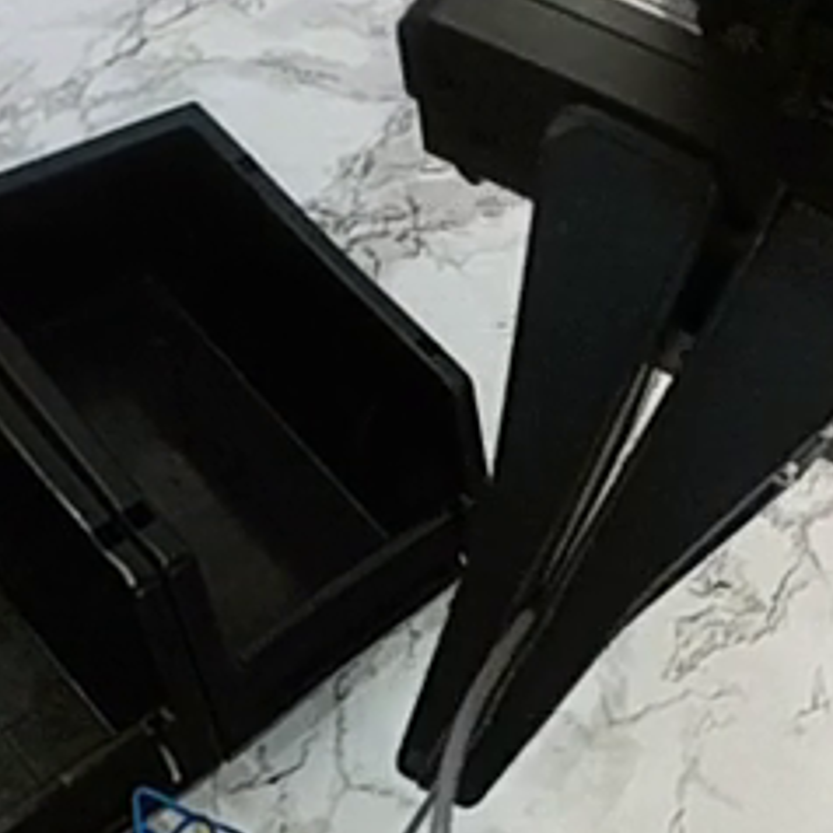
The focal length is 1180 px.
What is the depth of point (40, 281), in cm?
38.8
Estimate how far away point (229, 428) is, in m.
0.412
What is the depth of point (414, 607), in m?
0.363
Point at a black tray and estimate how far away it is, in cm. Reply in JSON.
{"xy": [243, 393], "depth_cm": 42.3}
